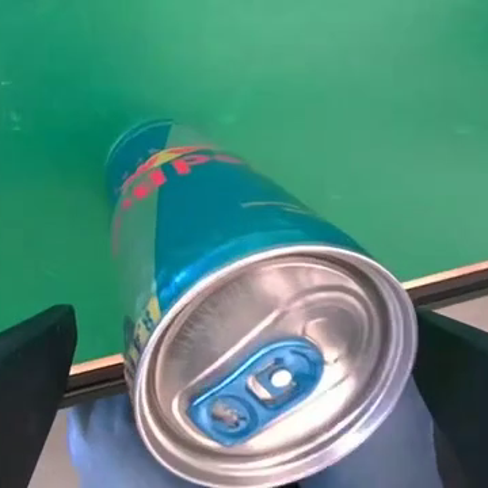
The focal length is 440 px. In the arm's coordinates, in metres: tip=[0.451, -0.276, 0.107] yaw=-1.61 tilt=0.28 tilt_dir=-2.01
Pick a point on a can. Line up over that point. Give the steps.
Can: pixel (270, 319)
Spot straight below the gripper: (241, 324)
Offset right in the image ≈ -0.003 m
Offset up in the image ≈ 0.016 m
Image right, in the arm's axes = (cos(yaw), sin(yaw)) = (cos(-1.61), sin(-1.61)) = (-0.039, -0.999)
Image up, in the arm's axes = (-sin(yaw), cos(yaw)) = (0.999, -0.039)
Move = offset right × image right + offset up × image up = -0.003 × (-0.039, -0.999) + 0.016 × (0.999, -0.039) = (0.016, 0.002) m
Goal = tip + move = (0.451, -0.276) + (0.016, 0.002) = (0.467, -0.274) m
Length of the move = √(0.016² + 0.002²) = 0.016 m
Lined up already (within 0.02 m)? 0.016 < 0.02, so yes
